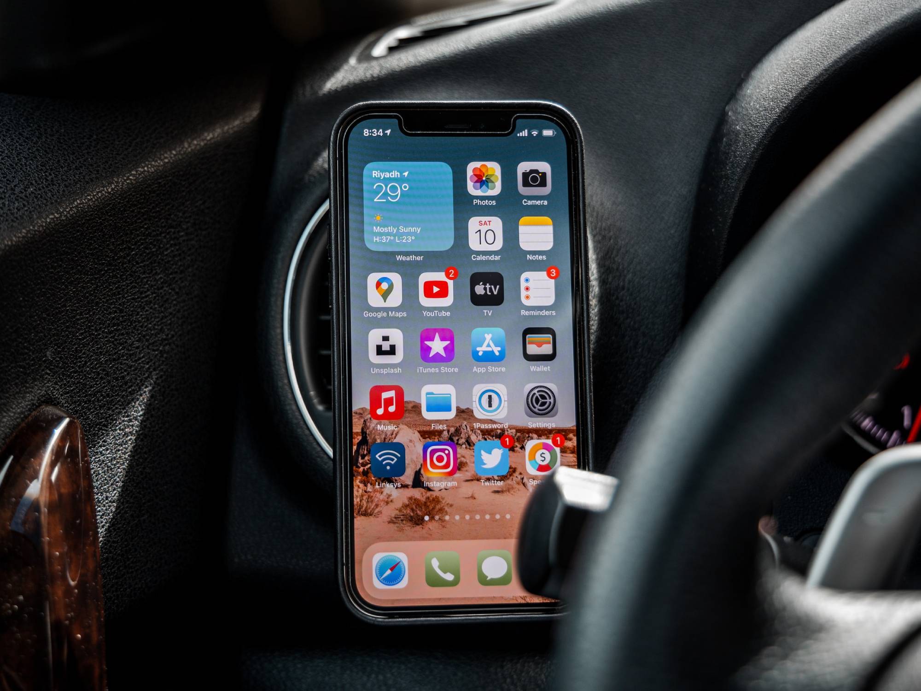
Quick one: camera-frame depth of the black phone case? 34.9 centimeters
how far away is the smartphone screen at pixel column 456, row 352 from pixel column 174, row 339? 8.5 centimeters
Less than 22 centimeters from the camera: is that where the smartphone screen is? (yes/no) No
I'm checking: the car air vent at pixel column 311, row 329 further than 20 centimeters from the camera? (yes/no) Yes
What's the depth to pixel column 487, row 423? 35.5 centimeters
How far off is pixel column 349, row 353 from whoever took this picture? 34.9 centimeters
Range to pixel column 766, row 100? 36.5 centimeters
